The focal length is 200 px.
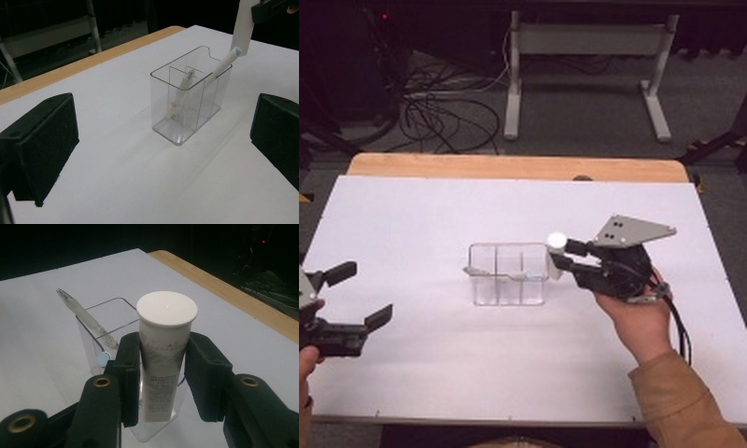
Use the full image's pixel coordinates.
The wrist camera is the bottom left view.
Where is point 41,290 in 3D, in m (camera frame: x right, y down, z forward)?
(-0.233, -0.098, 0.426)

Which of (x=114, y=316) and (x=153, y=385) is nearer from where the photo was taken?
(x=153, y=385)

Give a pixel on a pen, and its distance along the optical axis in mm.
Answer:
(83, 319), 217 mm

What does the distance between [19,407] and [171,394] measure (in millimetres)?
227

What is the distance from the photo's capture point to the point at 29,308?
1.250ft

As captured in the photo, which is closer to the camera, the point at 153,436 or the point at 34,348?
the point at 153,436

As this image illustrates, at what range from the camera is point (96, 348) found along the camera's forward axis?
0.198 m

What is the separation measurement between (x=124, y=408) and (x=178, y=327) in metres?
0.034

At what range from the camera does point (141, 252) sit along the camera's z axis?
0.601 m

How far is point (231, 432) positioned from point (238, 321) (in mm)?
359

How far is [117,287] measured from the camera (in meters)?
0.453

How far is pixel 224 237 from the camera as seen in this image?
5.033 ft

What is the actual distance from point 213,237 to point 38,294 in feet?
4.752

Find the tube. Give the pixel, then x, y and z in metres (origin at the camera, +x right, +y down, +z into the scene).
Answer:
(167, 350), at (0.007, 0.006, 0.082)

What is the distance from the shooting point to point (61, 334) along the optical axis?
1.105 ft

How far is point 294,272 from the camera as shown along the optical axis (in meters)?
1.661

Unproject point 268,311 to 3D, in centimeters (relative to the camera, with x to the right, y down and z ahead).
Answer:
(25.9, -5.4, 45.1)

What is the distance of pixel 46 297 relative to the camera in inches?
16.18

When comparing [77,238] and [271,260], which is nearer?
[77,238]
